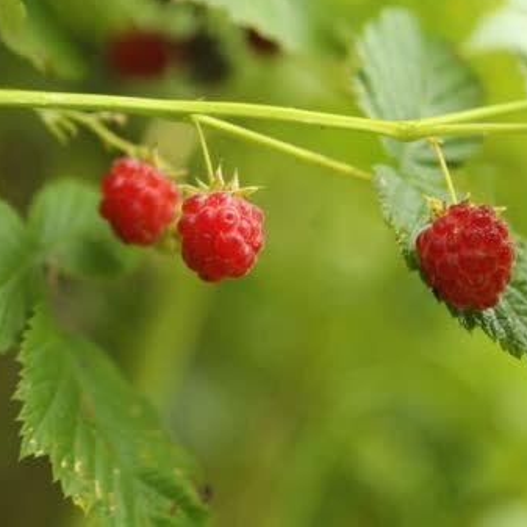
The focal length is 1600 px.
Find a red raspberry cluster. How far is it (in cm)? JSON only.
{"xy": [199, 224], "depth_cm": 24.4}
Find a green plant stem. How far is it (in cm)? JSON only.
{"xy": [283, 147], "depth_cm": 24.5}
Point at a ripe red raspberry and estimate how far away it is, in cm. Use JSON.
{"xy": [466, 257], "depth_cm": 23.6}
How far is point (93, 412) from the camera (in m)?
0.267
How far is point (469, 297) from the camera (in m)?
0.240
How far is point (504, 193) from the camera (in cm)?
35.3
